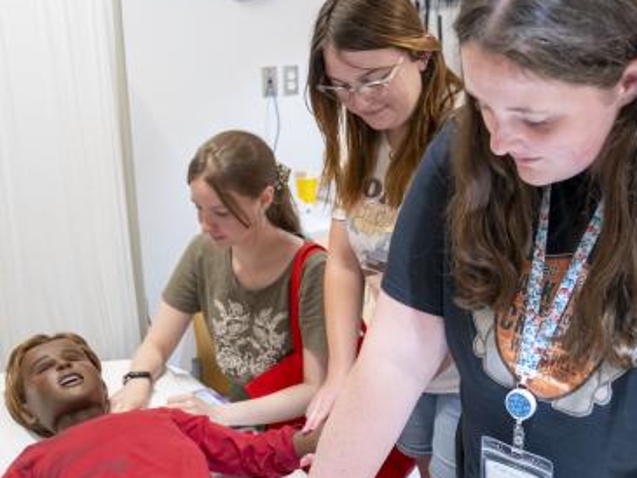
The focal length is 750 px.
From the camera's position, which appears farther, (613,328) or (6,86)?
(6,86)

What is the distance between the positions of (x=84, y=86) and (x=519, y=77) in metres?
1.90

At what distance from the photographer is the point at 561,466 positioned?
0.86 m

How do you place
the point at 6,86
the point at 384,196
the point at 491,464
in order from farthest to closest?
the point at 6,86 > the point at 384,196 > the point at 491,464

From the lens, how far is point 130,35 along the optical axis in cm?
283

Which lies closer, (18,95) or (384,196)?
(384,196)

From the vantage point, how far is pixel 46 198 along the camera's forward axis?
2.34 metres

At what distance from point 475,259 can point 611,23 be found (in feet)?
1.02

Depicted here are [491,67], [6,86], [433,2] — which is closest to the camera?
[491,67]

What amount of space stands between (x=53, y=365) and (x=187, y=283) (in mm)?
401

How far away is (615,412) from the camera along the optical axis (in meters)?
0.80

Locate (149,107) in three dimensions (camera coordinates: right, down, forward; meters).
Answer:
(-0.65, -0.51, 2.93)

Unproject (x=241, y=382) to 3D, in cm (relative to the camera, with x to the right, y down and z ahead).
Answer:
(-20, 38, 195)

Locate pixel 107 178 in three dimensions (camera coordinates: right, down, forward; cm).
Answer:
(-67, -19, 239)

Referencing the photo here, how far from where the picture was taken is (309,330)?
1.79m

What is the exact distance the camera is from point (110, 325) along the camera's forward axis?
249 cm

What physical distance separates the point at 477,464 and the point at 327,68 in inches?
31.8

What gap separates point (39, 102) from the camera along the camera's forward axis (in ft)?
7.49

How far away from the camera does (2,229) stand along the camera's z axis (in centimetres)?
229

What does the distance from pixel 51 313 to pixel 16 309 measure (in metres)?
0.10

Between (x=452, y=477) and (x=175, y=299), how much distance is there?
0.94 metres

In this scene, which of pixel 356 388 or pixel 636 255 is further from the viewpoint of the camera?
pixel 356 388

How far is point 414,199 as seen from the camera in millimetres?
976
